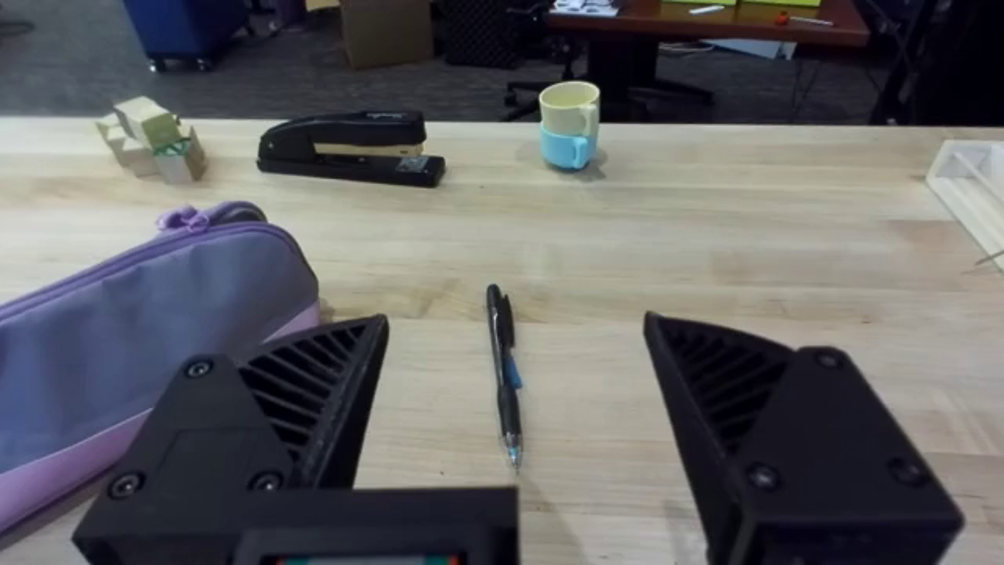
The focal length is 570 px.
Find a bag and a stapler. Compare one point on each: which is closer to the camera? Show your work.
Bag: at (207, 291), depth ≈ 32.6 cm
Stapler: at (361, 146), depth ≈ 53.2 cm
Depths: 32.6 < 53.2
Closer to the camera: bag
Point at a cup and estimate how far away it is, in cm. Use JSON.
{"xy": [570, 99], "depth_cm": 54.1}
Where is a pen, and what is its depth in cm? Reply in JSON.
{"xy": [499, 311], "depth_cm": 39.7}
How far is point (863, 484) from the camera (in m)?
0.105
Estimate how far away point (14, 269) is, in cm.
45.7
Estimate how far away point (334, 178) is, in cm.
55.4
